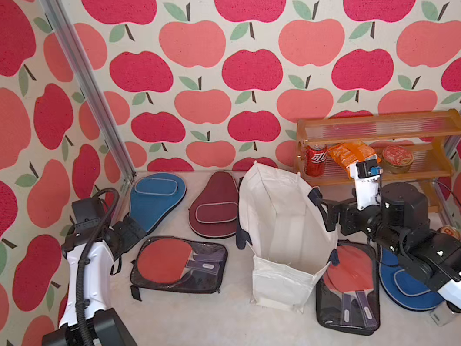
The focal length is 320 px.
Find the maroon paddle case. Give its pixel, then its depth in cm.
(215, 206), 106.7 cm
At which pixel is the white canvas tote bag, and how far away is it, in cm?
(278, 225), 106.3 cm
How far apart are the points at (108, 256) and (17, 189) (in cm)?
31.4
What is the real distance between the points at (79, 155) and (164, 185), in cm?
28.0
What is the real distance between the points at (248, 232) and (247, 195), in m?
0.147
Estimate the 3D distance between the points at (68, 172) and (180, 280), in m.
0.436
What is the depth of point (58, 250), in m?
0.855
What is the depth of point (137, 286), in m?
0.926
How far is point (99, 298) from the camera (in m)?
0.464
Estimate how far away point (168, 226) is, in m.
1.078
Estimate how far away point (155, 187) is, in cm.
112.9
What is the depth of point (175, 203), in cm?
110.2
